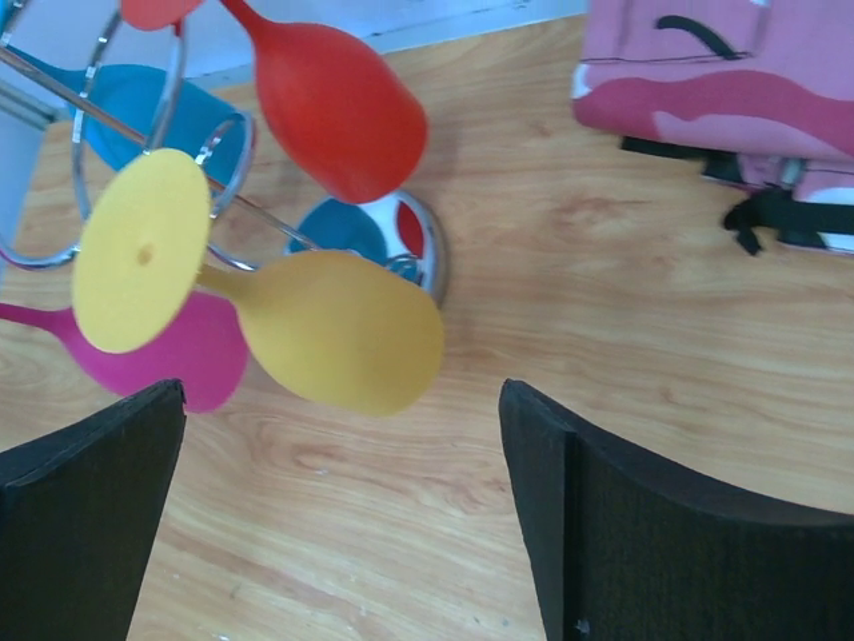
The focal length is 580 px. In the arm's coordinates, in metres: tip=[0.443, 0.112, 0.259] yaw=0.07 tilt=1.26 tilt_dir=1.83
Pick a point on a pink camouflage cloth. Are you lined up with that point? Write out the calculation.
Pink camouflage cloth: at (782, 83)
Spot straight below the gripper: (556, 466)
Offset right in the picture: about 0.140 m
Offset up in the picture: about 0.166 m
Picture right, in the arm's axes = (cos(yaw), sin(yaw)) = (cos(0.07), sin(0.07)) = (0.998, 0.070)
Picture up, in the arm's axes = (-sin(yaw), cos(yaw)) = (-0.070, 0.998)
Move = offset right * picture right + offset up * picture up = 0.140 * (0.998, 0.070) + 0.166 * (-0.070, 0.998) = (0.128, 0.175) m
Goal = tip + move = (0.443, 0.112) + (0.128, 0.175) = (0.571, 0.287) m
Length of the move = sqrt(0.128^2 + 0.175^2) = 0.217 m
Lined up (within 0.02 m)? 0.217 >= 0.02, so no
